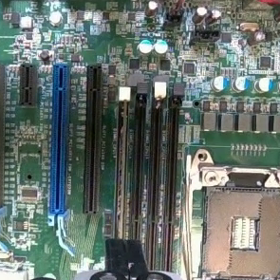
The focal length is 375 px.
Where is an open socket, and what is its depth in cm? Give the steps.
Pixel: (250, 230)
Edges: (244, 279), (249, 167)
Span in the image = √((249 - 244)² + (279 - 167)²) = 112 px
Real span ≈ 7.0 cm
Distance from the camera = focal length × real span / span in the image = 375 × 7.0 / 112 = 23.4 cm
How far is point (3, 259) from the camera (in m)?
0.240
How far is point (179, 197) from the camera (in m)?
0.232
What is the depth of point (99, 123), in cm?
22.7
